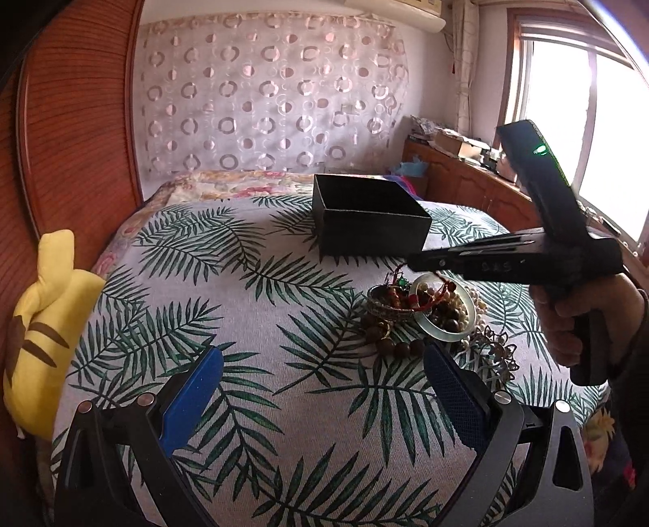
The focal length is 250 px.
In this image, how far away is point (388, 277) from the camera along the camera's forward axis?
26.2 cm

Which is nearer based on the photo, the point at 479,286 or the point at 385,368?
the point at 385,368

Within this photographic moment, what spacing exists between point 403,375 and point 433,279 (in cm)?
10.4

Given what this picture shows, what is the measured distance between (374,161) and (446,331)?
2.22 m

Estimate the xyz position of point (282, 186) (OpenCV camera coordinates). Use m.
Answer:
(-0.219, -0.468, 1.230)

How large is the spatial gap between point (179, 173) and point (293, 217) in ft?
6.59

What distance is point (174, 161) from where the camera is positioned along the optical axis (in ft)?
5.48

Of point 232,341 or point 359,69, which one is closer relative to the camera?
point 232,341

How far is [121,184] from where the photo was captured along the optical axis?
0.80m

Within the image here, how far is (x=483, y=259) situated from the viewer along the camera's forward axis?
0.416 ft

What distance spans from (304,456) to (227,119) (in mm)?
2143

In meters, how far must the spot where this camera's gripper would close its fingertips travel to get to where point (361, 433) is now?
0.07

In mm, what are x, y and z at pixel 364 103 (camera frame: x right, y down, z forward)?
(345, -1465, 1733)

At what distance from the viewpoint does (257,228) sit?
31.7 centimetres

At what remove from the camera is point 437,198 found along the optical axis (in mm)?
1745

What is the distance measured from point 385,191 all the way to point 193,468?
39.5 centimetres

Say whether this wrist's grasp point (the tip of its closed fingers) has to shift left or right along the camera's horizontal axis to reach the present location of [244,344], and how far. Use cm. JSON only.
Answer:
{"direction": "left", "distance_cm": 6.1}

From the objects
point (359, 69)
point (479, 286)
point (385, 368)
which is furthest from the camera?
point (359, 69)

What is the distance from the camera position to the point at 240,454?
11.6cm

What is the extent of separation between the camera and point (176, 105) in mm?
1380

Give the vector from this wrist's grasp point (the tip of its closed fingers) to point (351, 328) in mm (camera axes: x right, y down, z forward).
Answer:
(23, 9, 74)

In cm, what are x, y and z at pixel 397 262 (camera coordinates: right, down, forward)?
(8.7, -1.7, 28.7)

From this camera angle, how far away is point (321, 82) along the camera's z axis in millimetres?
1566

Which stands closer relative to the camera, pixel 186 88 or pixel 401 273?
pixel 401 273

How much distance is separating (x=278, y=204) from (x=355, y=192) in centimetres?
12.1

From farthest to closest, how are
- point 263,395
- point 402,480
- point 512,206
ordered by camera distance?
point 512,206, point 263,395, point 402,480

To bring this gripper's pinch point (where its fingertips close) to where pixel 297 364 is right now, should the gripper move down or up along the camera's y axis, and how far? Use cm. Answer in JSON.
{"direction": "down", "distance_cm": 3.0}
